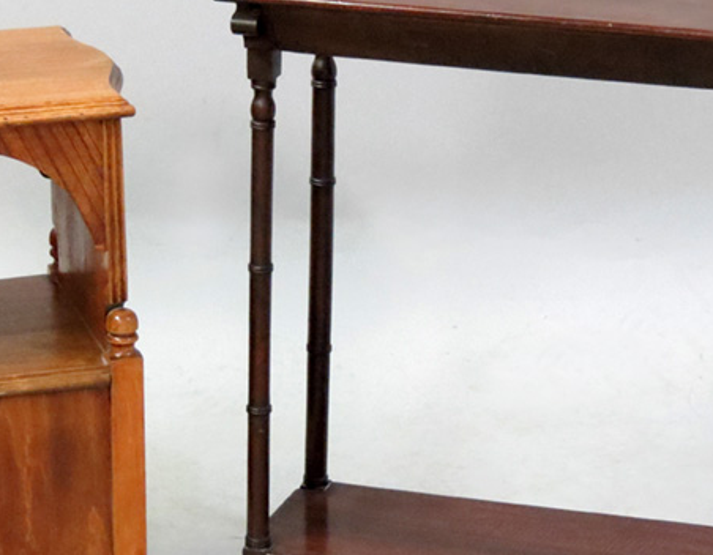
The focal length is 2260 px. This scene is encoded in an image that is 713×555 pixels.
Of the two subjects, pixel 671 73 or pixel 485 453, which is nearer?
pixel 671 73

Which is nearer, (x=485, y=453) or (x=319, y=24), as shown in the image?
(x=319, y=24)

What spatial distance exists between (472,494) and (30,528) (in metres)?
1.23

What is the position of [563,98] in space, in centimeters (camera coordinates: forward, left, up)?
(548, -50, 43)

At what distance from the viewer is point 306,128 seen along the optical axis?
5.40m

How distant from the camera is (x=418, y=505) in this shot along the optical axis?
4.04 meters

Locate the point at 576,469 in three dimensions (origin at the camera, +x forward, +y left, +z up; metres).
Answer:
(4.71, -0.46, -0.40)

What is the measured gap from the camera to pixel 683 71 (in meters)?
3.34

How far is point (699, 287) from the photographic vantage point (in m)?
5.40

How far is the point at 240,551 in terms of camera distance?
4395 millimetres

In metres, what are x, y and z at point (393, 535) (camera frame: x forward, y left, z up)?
(3.91, -0.06, -0.45)

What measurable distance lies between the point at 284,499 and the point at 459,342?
846 mm

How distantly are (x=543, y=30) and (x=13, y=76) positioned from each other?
2.81 ft

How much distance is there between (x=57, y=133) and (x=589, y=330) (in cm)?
207

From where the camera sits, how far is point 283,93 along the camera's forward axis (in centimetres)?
551

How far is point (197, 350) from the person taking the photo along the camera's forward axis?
5181 millimetres

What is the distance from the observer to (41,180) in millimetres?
5453

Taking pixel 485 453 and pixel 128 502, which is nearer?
pixel 128 502

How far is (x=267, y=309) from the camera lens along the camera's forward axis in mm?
3675

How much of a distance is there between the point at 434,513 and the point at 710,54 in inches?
42.8

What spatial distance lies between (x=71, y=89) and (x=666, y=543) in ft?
4.22
